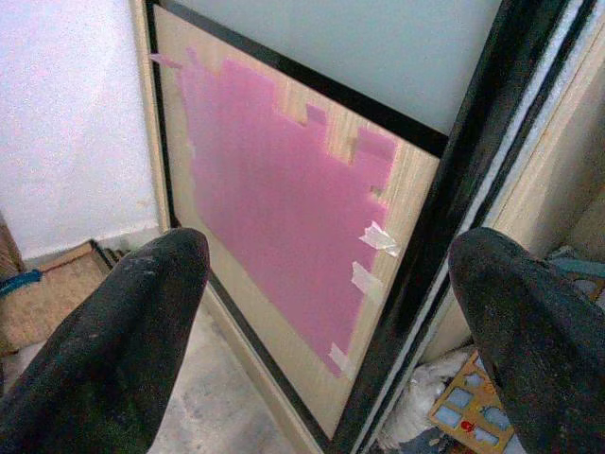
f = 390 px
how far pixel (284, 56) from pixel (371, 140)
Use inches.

It comes to 6.5 inches.

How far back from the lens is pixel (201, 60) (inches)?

Maybe 24.1 inches.

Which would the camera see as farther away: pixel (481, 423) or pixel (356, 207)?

That's pixel (481, 423).

